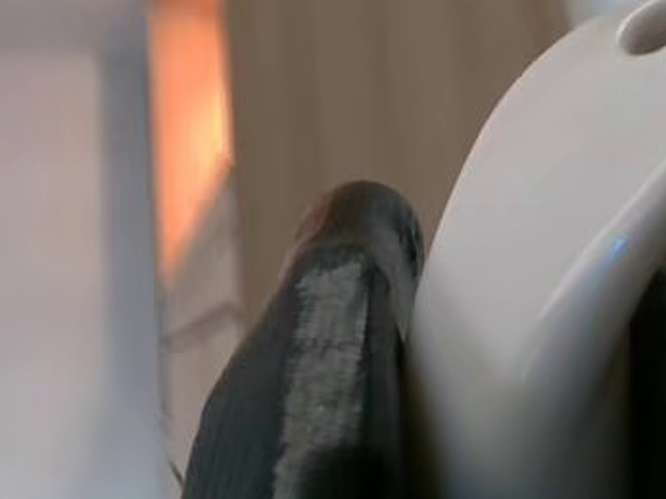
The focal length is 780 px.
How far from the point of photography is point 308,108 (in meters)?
0.847

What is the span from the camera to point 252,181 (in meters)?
0.831

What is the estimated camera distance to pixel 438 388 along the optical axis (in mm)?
65

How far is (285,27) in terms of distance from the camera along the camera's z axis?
0.853 metres

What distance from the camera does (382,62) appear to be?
867mm

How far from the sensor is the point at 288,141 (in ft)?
2.755

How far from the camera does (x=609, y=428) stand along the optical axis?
58mm
